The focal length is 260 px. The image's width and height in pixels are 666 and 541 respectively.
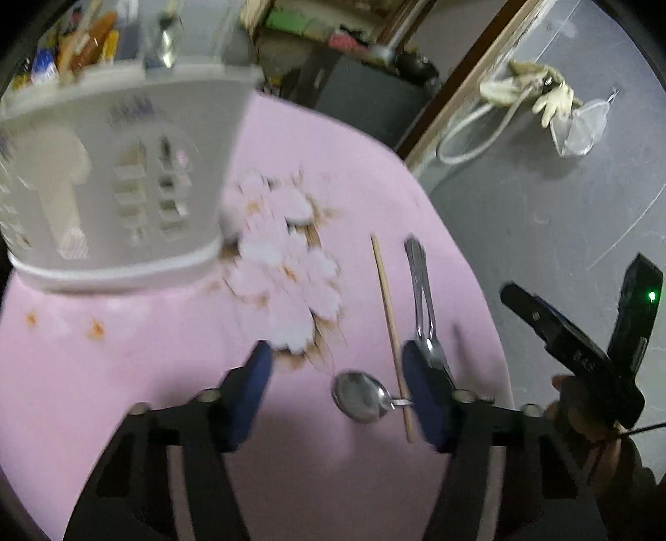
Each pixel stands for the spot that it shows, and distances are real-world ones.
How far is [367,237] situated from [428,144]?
746 mm

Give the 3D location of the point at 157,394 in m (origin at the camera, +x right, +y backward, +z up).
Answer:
(-0.100, -0.109, -0.065)

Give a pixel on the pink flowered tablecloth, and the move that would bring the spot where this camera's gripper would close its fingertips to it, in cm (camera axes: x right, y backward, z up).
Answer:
(167,354), offset (-10.0, 0.6, -0.9)

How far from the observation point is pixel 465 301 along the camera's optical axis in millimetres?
276

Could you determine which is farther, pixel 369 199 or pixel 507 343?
pixel 507 343

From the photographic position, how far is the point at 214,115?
0.261 feet

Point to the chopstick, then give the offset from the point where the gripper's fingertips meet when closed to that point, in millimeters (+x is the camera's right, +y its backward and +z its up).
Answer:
(389, 321), offset (48, -85, 0)

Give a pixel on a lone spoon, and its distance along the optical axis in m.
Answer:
(362, 395), 0.165 m

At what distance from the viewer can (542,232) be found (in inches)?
20.90

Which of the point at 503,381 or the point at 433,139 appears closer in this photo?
the point at 503,381

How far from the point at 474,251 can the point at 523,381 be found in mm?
449

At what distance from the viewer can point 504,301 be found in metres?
0.17

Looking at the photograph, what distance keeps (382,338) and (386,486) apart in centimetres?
11.8

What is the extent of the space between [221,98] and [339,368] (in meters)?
0.17

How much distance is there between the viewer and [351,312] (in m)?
0.20

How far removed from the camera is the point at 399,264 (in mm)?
261

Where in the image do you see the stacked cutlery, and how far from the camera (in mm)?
(421,291), 250 mm

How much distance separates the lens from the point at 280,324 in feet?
0.56

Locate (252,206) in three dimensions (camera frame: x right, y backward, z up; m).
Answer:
(-0.075, -0.219, 0.068)

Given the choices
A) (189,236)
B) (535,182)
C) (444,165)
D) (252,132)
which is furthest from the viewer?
(444,165)

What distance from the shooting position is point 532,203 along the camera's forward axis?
55.4 centimetres

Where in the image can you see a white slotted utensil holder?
(121, 183)
